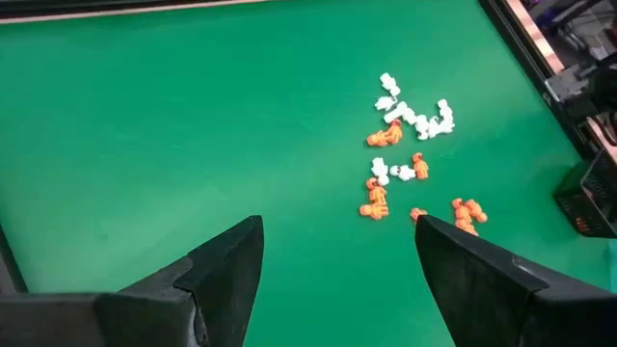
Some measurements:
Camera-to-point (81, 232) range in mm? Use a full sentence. Relative to the camera, point (81, 232) sits at a depth of 243 mm.
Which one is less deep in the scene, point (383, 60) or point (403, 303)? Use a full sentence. In the depth comparison of point (383, 60) and point (403, 303), the closer one is point (403, 303).
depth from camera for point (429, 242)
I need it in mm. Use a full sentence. The range from the camera to point (429, 242) is 96 mm.
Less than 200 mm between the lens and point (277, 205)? No.
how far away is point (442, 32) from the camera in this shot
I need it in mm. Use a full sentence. Along the camera's viewing axis, point (442, 32) is 553 mm out.
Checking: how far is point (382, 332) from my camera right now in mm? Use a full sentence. The depth of point (382, 332) is 319 mm.
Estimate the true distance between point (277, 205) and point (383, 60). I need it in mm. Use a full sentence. As the crow flies, point (277, 205) to point (383, 60) is 285 mm.
